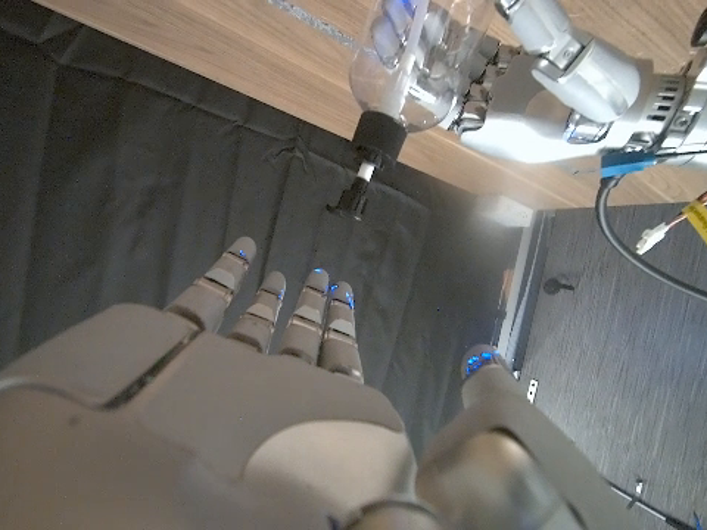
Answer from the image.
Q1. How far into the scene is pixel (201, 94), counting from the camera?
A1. About 56.7 centimeters

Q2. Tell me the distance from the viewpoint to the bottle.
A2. About 19.6 centimeters

